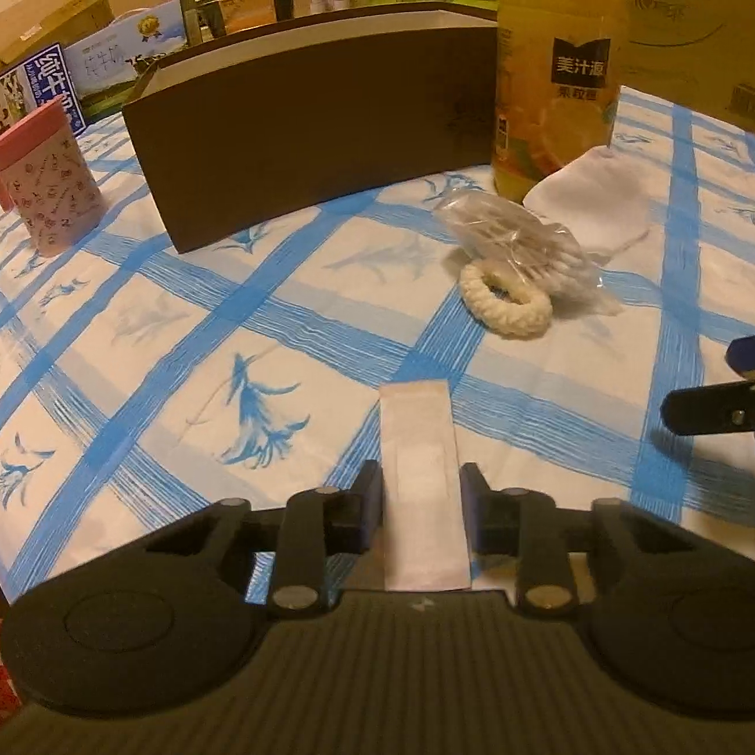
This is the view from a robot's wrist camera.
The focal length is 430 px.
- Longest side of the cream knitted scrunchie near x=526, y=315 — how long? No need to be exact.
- Around 0.05 m, longest side.
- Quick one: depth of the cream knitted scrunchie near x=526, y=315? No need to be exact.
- About 0.20 m from the camera.
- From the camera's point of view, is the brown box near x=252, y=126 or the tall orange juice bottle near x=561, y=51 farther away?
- The brown box is the farther one.
